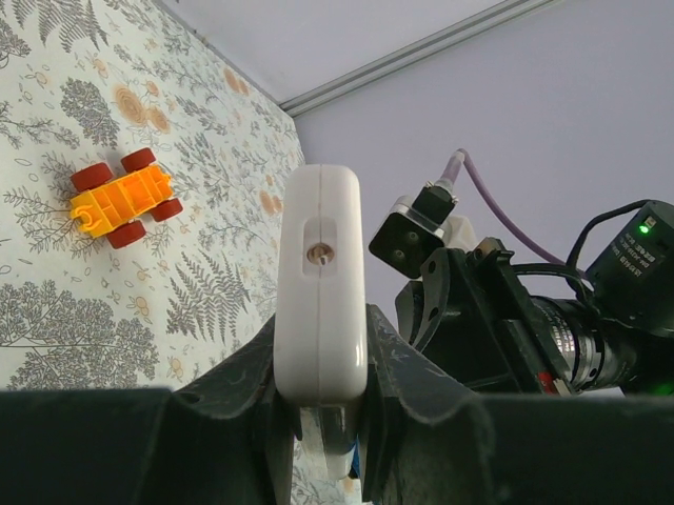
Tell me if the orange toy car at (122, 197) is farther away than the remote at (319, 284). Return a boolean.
True

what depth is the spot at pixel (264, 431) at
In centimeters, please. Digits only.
7.1

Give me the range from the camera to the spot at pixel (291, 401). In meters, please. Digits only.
0.084

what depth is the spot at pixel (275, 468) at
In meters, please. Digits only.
0.084

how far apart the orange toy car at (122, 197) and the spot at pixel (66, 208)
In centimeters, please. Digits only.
4.0

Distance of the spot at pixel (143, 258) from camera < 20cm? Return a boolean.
False

